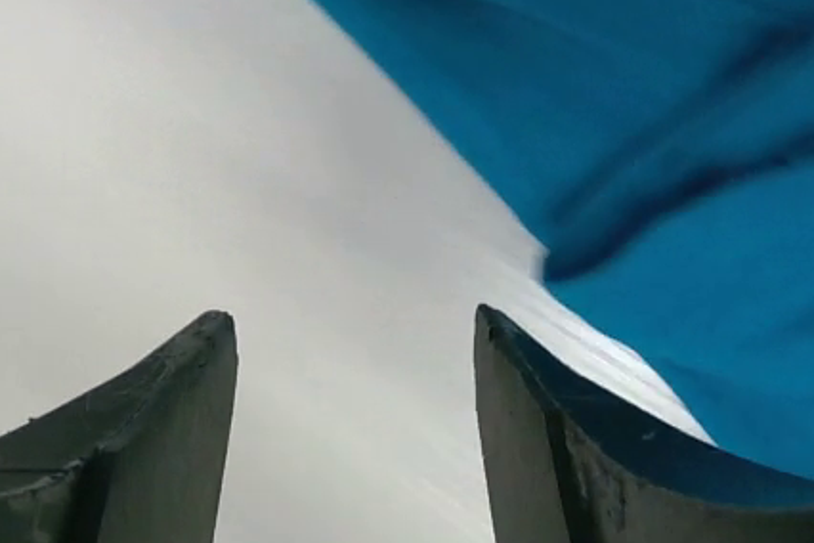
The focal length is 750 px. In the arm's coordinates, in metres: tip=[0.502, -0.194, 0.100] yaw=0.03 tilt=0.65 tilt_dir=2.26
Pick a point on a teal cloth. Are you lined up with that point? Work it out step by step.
Teal cloth: at (642, 18)
Where the gripper would land, going straight down: (467, 207)
Error right in the picture: about 0.042 m
Error up in the picture: about 0.055 m
Picture right, in the arm's axes = (cos(yaw), sin(yaw)) = (cos(0.03), sin(0.03)) = (1.000, 0.030)
Picture up, in the arm's axes = (-sin(yaw), cos(yaw)) = (-0.030, 1.000)
Move = error right * picture right + error up * picture up = 0.042 * (1.000, 0.030) + 0.055 * (-0.030, 1.000) = (0.040, 0.056) m
Goal = tip + move = (0.502, -0.194) + (0.040, 0.056) = (0.542, -0.138) m
Distance to move = sqrt(0.040^2 + 0.056^2) = 0.069 m
Lined up (within 0.02 m)? 0.069 >= 0.02, so no
